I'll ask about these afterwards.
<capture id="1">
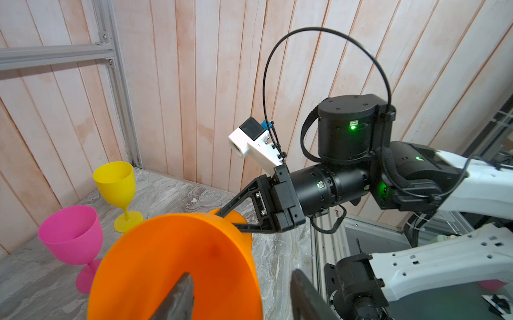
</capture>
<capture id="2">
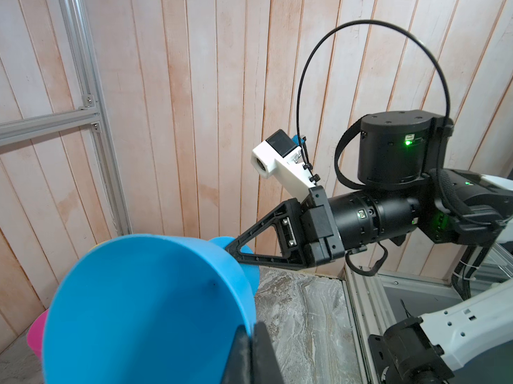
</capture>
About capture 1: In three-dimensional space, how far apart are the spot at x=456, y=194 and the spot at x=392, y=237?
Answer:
approx 19.9 inches
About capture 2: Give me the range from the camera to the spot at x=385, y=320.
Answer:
About 22.3 inches.
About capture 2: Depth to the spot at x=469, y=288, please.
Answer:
Its depth is about 25.5 inches.
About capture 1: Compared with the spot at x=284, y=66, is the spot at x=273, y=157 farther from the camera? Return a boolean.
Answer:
false
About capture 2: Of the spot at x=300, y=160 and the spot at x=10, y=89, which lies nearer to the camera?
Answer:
The spot at x=300, y=160 sits closer.
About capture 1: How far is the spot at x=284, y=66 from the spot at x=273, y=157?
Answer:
Looks like 14.9 inches.
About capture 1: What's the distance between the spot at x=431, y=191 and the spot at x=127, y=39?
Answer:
Estimated: 30.4 inches.
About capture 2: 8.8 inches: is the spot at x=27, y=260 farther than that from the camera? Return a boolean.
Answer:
true
